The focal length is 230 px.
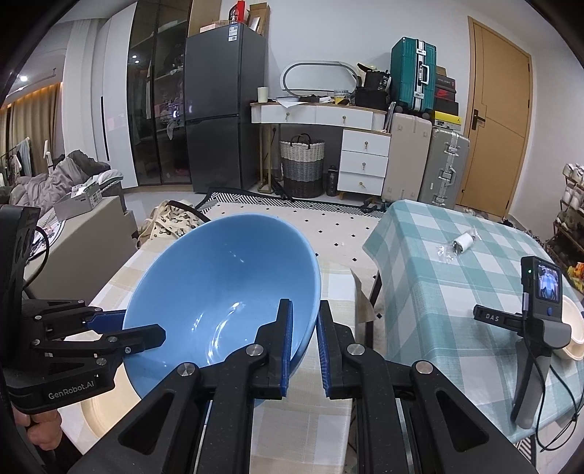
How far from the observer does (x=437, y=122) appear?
123.5 centimetres

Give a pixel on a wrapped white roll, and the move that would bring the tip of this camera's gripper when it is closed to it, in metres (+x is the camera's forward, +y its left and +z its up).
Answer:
(462,243), offset (0.294, -0.369, 0.058)

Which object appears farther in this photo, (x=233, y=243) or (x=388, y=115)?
(x=388, y=115)

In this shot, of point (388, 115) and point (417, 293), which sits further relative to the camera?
point (388, 115)

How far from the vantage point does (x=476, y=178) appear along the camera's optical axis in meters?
1.701

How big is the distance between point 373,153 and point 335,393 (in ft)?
5.311

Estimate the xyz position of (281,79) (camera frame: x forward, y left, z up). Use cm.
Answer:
(146.0, 17.3, 144.7)

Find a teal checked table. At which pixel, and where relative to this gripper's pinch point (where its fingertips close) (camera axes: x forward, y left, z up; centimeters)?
(456,292), offset (19.6, -27.3, -3.4)

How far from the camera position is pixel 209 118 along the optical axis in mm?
1361

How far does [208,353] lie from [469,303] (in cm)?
39.7

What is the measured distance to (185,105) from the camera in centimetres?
130.3

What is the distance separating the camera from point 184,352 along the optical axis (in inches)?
6.29

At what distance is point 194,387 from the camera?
0.189 ft

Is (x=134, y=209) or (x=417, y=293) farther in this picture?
(x=134, y=209)

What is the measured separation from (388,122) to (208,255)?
1.606m

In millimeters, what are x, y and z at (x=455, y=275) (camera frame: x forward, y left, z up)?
(362, -299, -46)

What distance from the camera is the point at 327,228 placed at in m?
1.347

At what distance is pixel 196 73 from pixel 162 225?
119.0 cm

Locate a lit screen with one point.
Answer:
[548, 284]

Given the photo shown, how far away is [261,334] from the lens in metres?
0.092
